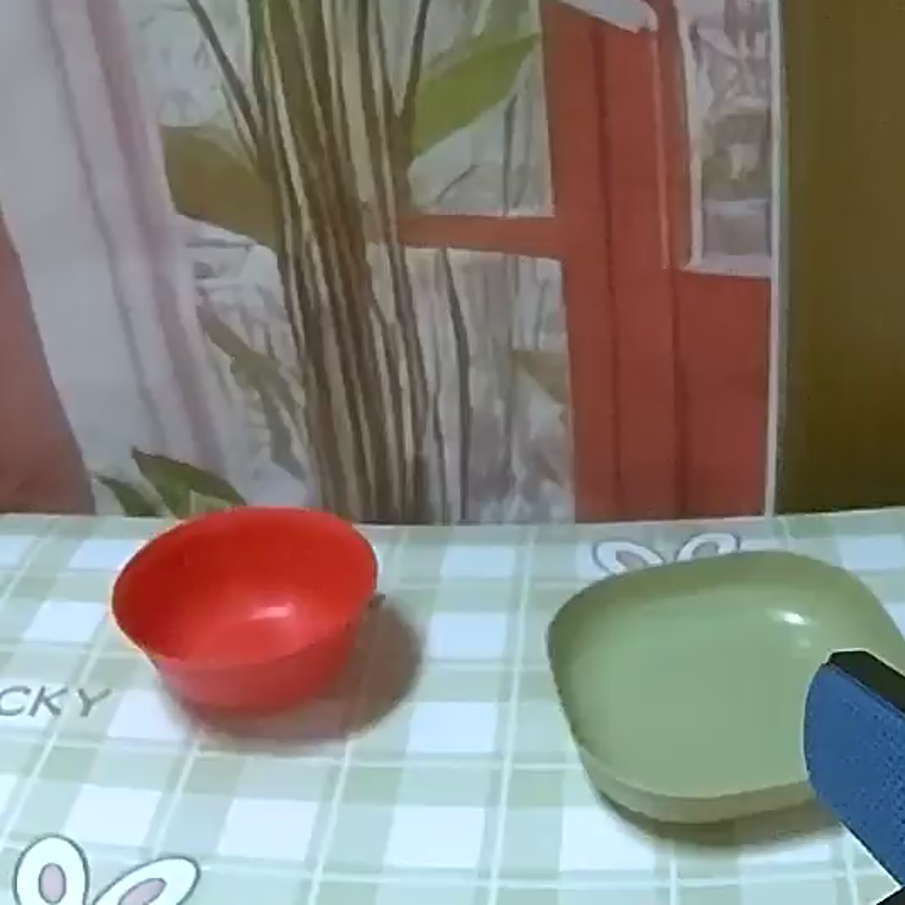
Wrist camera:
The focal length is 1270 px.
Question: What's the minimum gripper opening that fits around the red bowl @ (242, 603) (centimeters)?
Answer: 12

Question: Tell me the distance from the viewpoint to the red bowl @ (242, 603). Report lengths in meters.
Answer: 0.61

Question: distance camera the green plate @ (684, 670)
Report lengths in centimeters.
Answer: 54

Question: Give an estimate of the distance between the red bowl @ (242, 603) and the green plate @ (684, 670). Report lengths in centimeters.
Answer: 21

